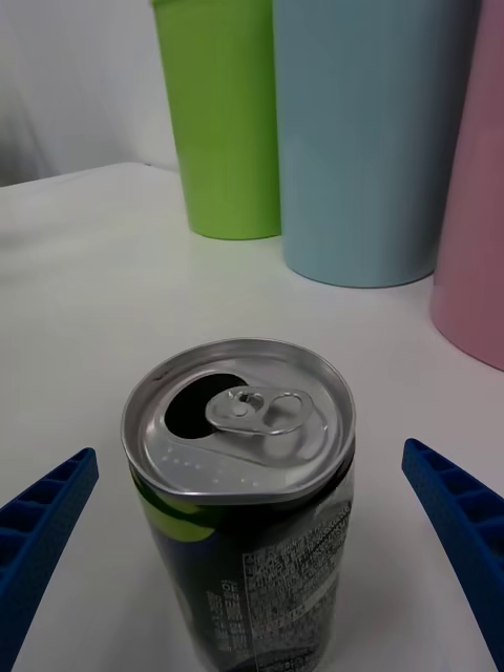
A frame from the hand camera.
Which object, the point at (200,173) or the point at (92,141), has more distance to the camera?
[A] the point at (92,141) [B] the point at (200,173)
A
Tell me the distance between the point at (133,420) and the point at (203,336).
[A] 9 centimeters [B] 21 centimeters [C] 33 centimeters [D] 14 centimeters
B
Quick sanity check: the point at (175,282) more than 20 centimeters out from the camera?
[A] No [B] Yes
B
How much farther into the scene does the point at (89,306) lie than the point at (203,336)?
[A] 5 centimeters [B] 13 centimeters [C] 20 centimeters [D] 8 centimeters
A
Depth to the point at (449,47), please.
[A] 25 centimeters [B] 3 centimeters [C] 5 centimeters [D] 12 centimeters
A
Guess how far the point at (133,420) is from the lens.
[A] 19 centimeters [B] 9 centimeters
B
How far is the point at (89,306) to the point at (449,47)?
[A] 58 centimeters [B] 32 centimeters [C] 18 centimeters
B
